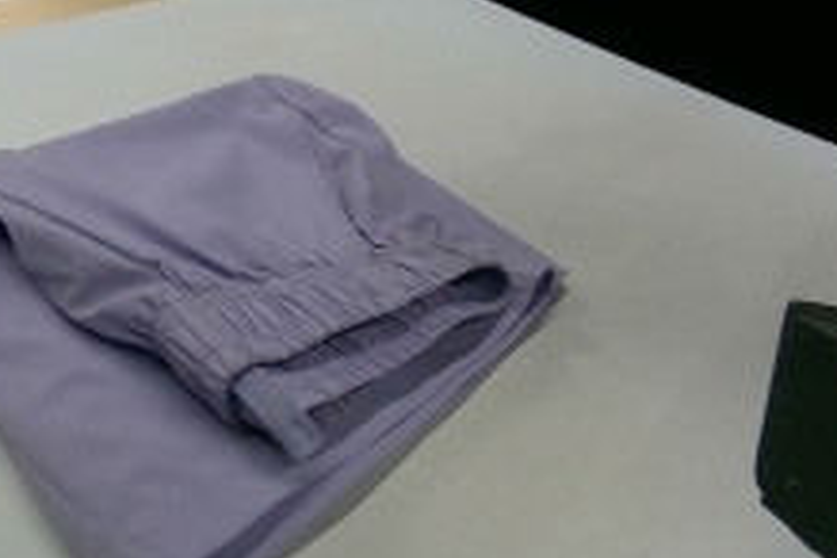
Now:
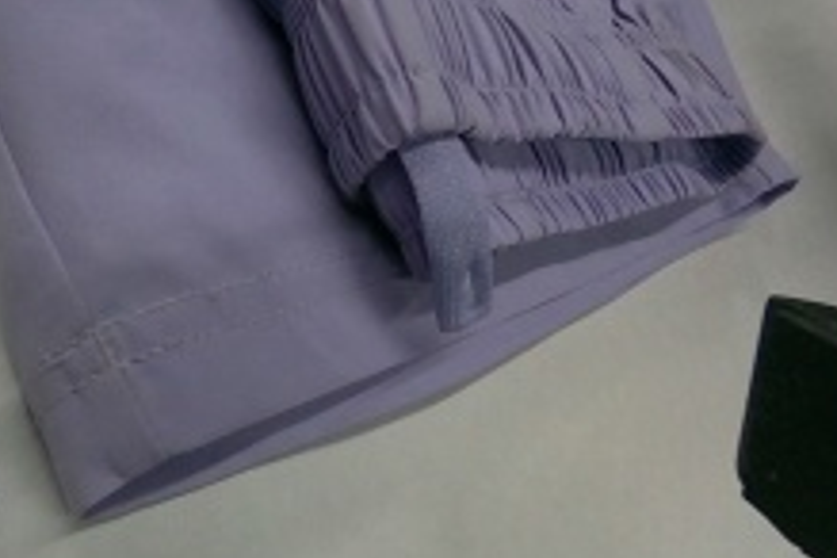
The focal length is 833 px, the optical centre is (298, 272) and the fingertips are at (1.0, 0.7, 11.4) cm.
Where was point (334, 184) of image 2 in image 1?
[225, 422]
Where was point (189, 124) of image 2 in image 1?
[132, 431]
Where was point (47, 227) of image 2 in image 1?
[77, 508]
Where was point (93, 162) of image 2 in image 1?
[87, 469]
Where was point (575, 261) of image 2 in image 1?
[416, 391]
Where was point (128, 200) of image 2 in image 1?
[109, 478]
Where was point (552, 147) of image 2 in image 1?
[345, 340]
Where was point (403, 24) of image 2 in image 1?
[204, 331]
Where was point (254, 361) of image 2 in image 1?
[202, 522]
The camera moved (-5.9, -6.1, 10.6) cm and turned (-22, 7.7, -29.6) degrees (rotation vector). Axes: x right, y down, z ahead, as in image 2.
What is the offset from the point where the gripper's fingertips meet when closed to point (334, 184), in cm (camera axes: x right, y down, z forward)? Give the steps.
Match in image 1: (225, 422)
Lens distortion: small
Corrected for the turn = (225, 422) rotated by (22, -7.7, 29.6) degrees = (128, 23)
Shift in x = 128 − 334 = -206 px
Pixels from centre = 128 − 298 = -170 px
Depth = (focal length × move right − pixels from centre × move ahead) / shift = (833 × (-5.9) − (-170) × 10.6) / (-206) = (-4914.7 − (-1802)) / (-206) = -3112.7 / (-206) = 15.1 cm
Right of the camera = (x − centre x) × depth / focal length = (334 − 298) × 15.1 / 833 = 0.7 cm
Down from the camera = (y − centre y) × depth / focal length = (184 − 272) × 15.1 / 833 = -1.6 cm
Offset = (right, down, depth) − fingertips = (0.7, -1.6, 15.1) − (1.0, 0.7, 11.4) = (-0.3, -2.3, 3.7) cm
Would the fingertips close on that exact spot? no
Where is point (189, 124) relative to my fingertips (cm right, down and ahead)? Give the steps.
Match in image 1: (132, 431)
Lens distortion: small
Corrected for the turn = (132, 431) rotated by (22, -7.7, 29.6) degrees = (34, -20)
Shift in x = 34 − 189 = -155 px
Pixels from centre = 34 − 298 = -264 px
Depth = (focal length × move right − pixels from centre × move ahead) / shift = (833 × (-5.9) − (-264) × 10.6) / (-155) = (-4914.7 − (-2798.4)) / (-155) = -2116.3 / (-155) = 13.7 cm
Right of the camera = (x − centre x) × depth / focal length = (189 − 298) × 13.7 / 833 = -1.8 cm
Down from the camera = (y − centre y) × depth / focal length = (124 − 272) × 13.7 / 833 = -2.4 cm
Offset = (right, down, depth) − fingertips = (-1.8, -2.4, 13.7) − (1.0, 0.7, 11.4) = (-2.8, -3.1, 2.3) cm
Would the fingertips close on that exact spot? no
